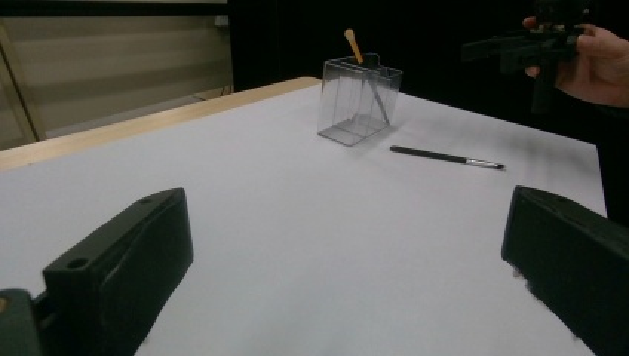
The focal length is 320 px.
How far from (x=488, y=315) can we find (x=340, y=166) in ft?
0.715

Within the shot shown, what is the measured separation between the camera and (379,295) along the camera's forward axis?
0.231m

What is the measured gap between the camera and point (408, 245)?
0.281 metres

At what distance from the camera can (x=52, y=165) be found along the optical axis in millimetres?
326

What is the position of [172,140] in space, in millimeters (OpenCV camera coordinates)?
(-179, -48, 404)

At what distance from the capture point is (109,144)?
1.234 feet

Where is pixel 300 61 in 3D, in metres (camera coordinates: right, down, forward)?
(-0.064, -0.510, 1.405)

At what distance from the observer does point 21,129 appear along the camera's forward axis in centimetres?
117.6

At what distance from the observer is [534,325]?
223 millimetres

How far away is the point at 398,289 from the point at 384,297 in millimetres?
13

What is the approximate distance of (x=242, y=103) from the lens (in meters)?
0.591

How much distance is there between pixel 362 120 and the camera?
43.6 cm

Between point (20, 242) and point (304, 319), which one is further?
point (20, 242)

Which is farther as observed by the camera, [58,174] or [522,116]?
[522,116]

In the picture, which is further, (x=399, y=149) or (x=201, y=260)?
(x=399, y=149)

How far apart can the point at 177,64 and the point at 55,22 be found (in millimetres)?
503

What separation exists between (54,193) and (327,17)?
3.810 ft
